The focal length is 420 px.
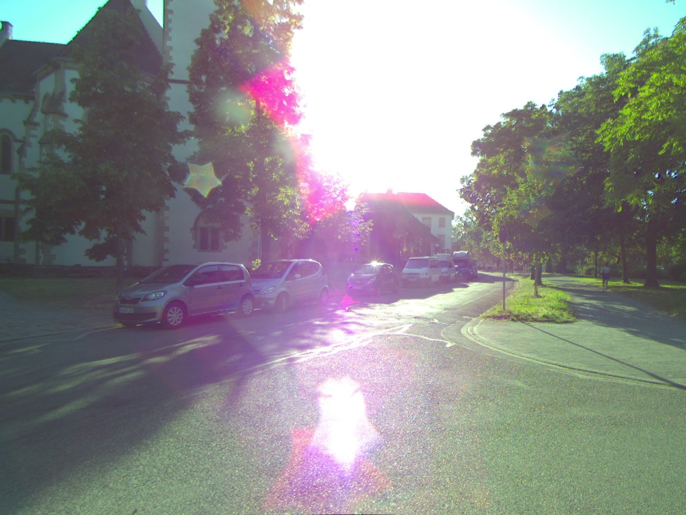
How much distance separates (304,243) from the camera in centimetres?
2850

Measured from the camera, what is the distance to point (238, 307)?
11.4 meters

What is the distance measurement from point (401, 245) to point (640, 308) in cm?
2623

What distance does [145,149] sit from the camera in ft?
46.7

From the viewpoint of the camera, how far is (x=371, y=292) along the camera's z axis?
2047cm

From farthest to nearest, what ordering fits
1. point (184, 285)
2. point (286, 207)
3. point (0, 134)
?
point (0, 134) → point (286, 207) → point (184, 285)

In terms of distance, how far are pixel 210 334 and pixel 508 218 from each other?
16.4m

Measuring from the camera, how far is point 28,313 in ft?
33.9

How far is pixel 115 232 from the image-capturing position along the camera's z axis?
45.6ft

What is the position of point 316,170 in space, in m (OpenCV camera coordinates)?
(-1.23, -3.93, 19.92)

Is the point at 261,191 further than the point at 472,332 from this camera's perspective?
Yes

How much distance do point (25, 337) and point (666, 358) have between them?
1153 centimetres

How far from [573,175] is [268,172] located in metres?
28.7

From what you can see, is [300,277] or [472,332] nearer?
[472,332]

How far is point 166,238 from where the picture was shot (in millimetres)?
27169

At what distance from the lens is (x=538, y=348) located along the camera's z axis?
7.99 metres

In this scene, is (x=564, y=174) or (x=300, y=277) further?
(x=564, y=174)

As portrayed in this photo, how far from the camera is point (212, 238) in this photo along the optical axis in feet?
91.8

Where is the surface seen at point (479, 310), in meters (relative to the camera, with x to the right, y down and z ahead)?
(4.57, 1.70, 13.95)

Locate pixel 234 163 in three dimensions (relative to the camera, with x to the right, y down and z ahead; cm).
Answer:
(-519, -434, 2041)

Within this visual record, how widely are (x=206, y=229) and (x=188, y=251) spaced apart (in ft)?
5.88

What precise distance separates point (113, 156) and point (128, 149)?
0.54 m

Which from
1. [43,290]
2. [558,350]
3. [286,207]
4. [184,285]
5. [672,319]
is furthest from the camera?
[286,207]
